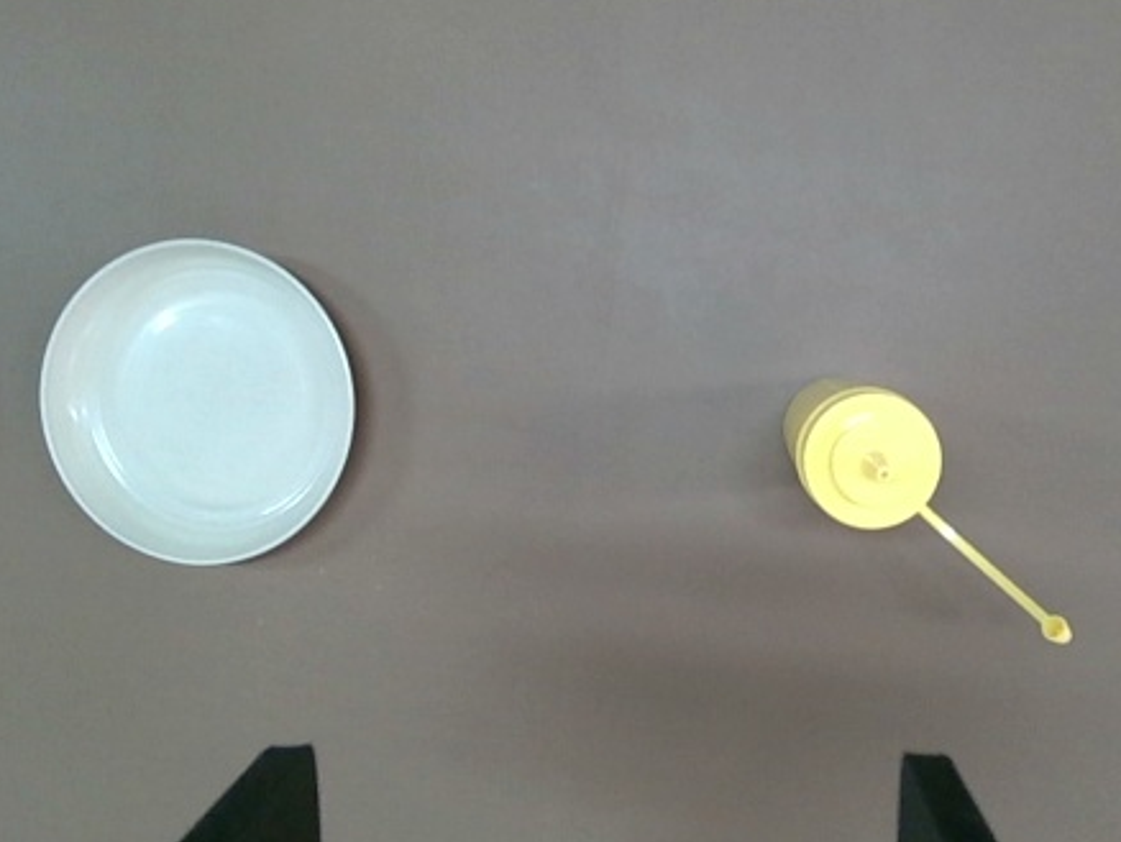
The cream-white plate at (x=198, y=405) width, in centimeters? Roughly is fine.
20 centimeters.
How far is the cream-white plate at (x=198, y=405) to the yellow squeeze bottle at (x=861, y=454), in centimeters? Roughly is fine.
42 centimeters.
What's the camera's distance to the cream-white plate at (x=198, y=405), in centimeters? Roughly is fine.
62 centimeters.
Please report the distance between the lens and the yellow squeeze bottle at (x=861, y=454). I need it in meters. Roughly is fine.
0.43 meters.
